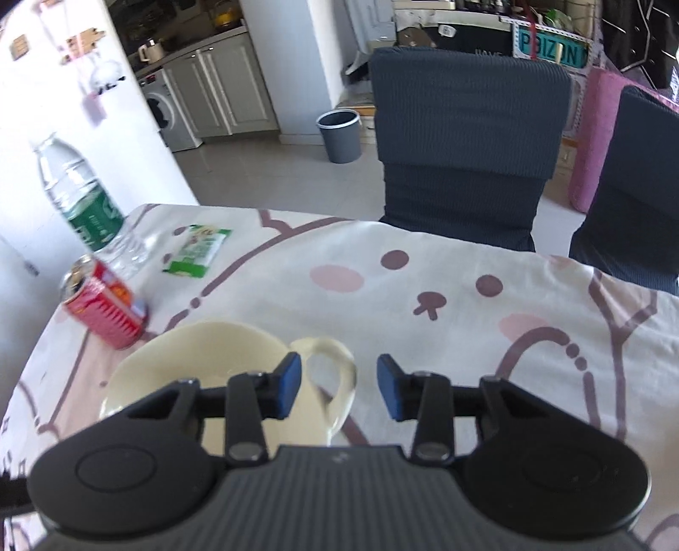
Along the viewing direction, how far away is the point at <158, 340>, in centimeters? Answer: Roughly 22 centimeters.
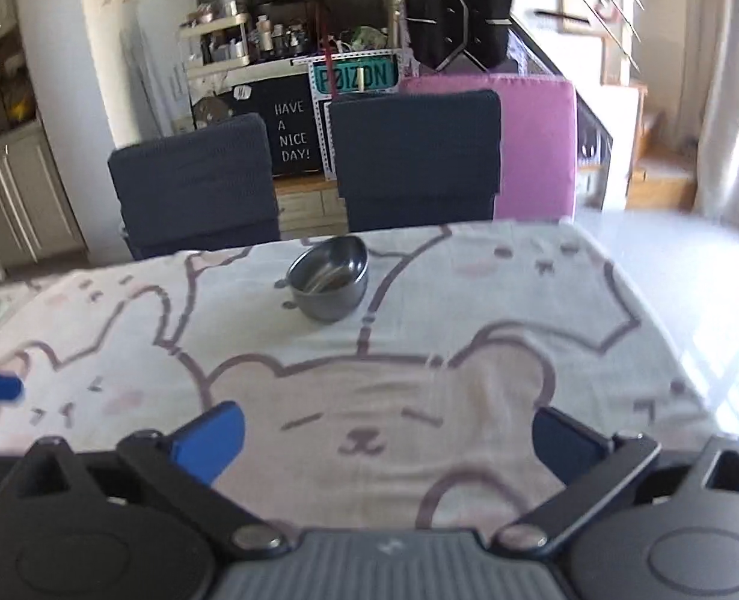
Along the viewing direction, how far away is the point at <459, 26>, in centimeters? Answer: Roughly 161 centimeters.
